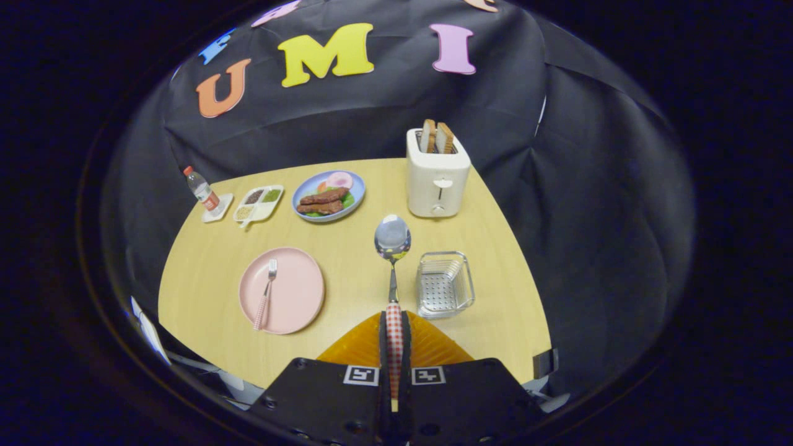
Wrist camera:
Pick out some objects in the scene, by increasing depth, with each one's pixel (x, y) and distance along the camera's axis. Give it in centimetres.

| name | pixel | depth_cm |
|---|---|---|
| pink plate | [296, 293] | 32.7 |
| wire metal basket | [445, 287] | 33.6 |
| white toaster | [436, 182] | 37.5 |
| bread slice | [444, 139] | 40.3 |
| bread slice | [427, 142] | 41.2 |
| grilled meat | [334, 207] | 45.0 |
| grilled meat | [329, 196] | 46.8 |
| blue plate | [309, 186] | 53.1 |

